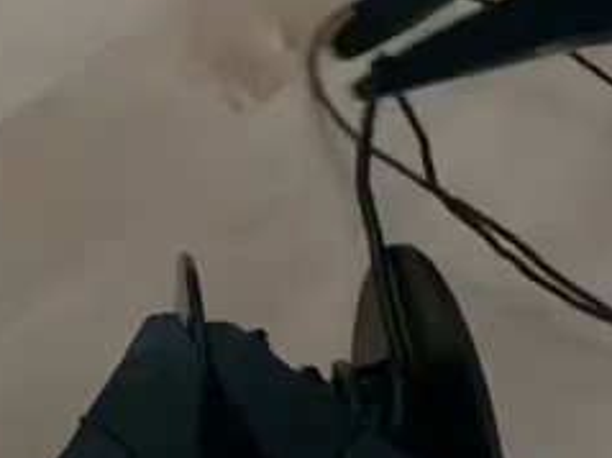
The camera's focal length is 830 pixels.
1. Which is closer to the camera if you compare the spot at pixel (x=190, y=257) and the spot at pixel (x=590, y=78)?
The spot at pixel (x=190, y=257)
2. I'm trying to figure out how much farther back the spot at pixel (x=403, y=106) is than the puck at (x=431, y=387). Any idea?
Approximately 135 millimetres
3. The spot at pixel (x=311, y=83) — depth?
Approximately 264 millimetres
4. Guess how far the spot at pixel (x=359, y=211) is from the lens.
Approximately 244 millimetres
